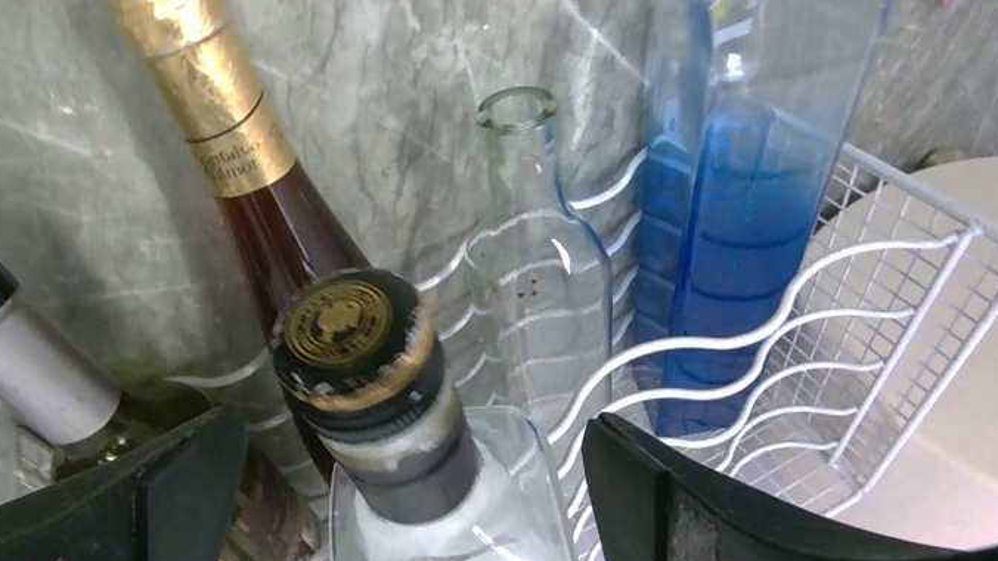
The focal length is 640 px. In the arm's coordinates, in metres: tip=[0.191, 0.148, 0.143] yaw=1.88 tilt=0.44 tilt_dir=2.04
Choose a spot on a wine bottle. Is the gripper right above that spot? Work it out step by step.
Wine bottle: pixel (294, 242)
Spot straight below the gripper: (413, 419)
Gap right in the picture ≈ -0.005 m
Gap up in the picture ≈ -0.012 m, ignoring height (the point only appears above the landing spot because of the viewpoint)
Picture right, in the arm's axes = (cos(yaw), sin(yaw)) = (cos(1.88), sin(1.88)) = (-0.304, 0.953)
Picture up, in the arm's axes = (-sin(yaw), cos(yaw)) = (-0.953, -0.304)
Move = gap right · picture right + gap up · picture up = -0.005 · (-0.304, 0.953) + (-0.012) · (-0.953, -0.304) = (0.013, -0.001) m
Goal = tip + move = (0.191, 0.148) + (0.013, -0.001) = (0.204, 0.147) m
Length of the move = √(0.013² + (-0.001)²) = 0.013 m
Lined up (within 0.02 m)? 0.013 < 0.02, so yes
